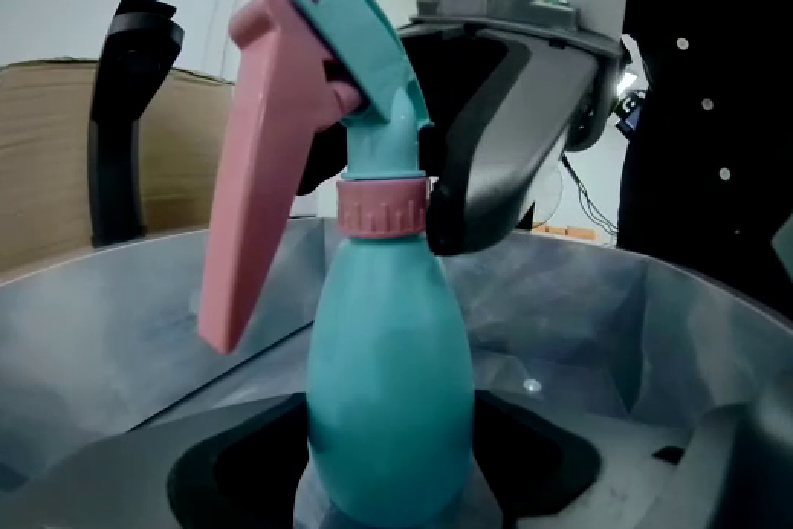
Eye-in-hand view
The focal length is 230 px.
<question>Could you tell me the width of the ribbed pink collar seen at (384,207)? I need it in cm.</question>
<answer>Probably around 1.2 centimetres.</answer>
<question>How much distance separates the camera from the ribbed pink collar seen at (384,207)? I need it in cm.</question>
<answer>Depth: 4.5 centimetres.</answer>
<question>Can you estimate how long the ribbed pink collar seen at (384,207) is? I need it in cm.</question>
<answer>Around 1.9 centimetres long.</answer>
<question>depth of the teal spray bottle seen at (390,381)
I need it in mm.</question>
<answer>Approximately 47 millimetres.</answer>
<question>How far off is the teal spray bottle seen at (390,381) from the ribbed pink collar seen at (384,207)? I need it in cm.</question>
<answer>It's about 3.6 centimetres.</answer>
